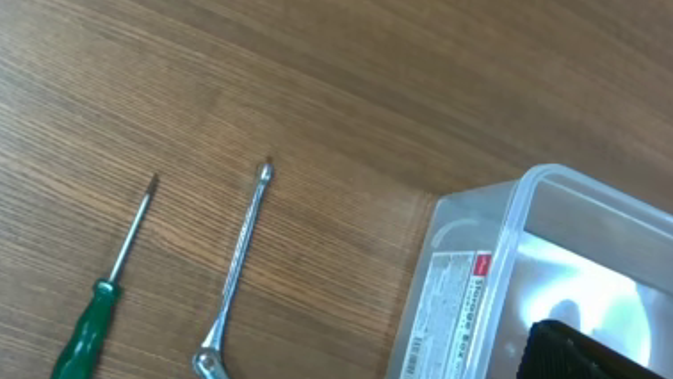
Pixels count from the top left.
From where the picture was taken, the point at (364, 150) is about 387 millimetres away.
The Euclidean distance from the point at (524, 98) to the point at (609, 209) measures 126 millimetres.
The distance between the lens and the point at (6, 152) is 299 millimetres.
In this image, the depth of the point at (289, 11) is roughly 374 millimetres.
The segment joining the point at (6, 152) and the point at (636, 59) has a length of 468 millimetres.
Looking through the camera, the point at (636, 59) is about 488 millimetres away.
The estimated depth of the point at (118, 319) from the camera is 317 millimetres.
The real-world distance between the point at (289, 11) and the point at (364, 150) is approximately 104 millimetres.
